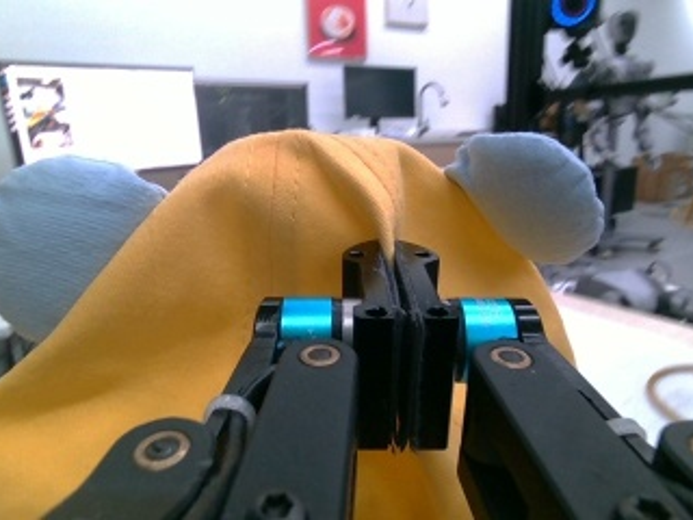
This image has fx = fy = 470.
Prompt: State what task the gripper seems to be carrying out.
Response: The gripper seems to be holding up or handling a piece of fabric by pinching it.

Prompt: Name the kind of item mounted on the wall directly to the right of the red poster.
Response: A small, pale square panel.

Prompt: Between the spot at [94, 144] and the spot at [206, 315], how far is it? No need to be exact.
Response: about 6 feet

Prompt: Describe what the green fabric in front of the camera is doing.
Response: The fabric is yellow, not green; it hangs from the gripper.

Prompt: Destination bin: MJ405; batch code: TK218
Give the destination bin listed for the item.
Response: The destination bin is MJ405.

